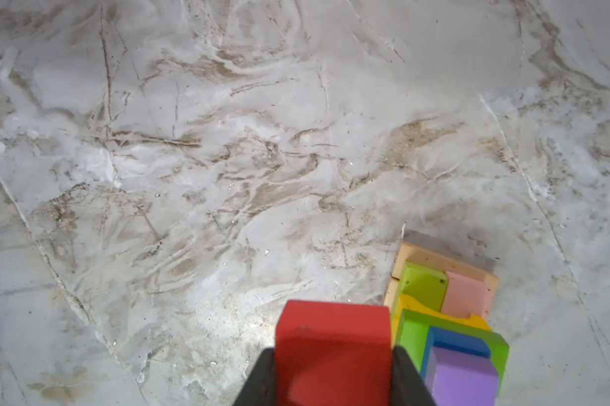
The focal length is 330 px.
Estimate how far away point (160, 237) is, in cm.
28.1
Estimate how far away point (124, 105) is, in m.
0.282
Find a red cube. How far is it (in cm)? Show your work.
Pixel: (332, 339)
Edge pixels: (276, 368), (390, 373)
Span in the image = √((390 - 276)² + (373 - 368)²) = 114 px
Real span ≈ 2.9 cm
Depth = focal length × real span / span in the image = 330 × 2.9 / 114 = 8.4 cm
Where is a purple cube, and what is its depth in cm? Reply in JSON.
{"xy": [461, 374], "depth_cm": 15.9}
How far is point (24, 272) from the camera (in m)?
0.293
